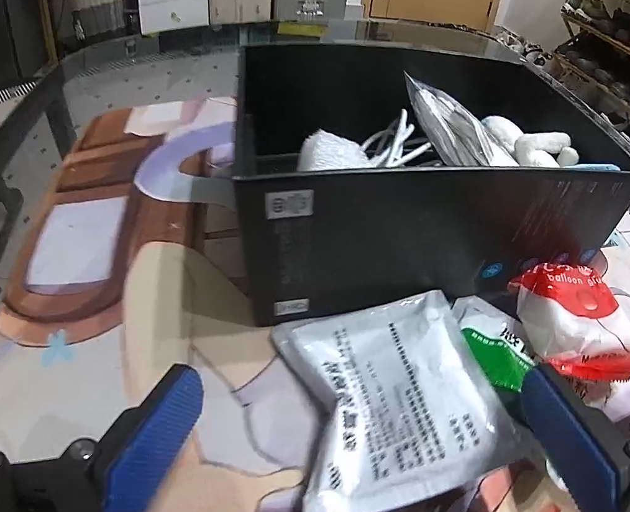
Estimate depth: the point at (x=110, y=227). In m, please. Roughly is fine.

Looks like 0.19 m.

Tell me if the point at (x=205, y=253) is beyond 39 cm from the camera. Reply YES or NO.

NO

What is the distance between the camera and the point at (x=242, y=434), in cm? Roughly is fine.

Close to 12 cm.

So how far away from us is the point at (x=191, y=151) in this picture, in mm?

Roughly 234 mm from the viewpoint.

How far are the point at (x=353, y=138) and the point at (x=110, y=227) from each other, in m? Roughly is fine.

That's roughly 0.15 m.

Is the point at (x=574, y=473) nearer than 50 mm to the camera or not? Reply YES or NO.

NO

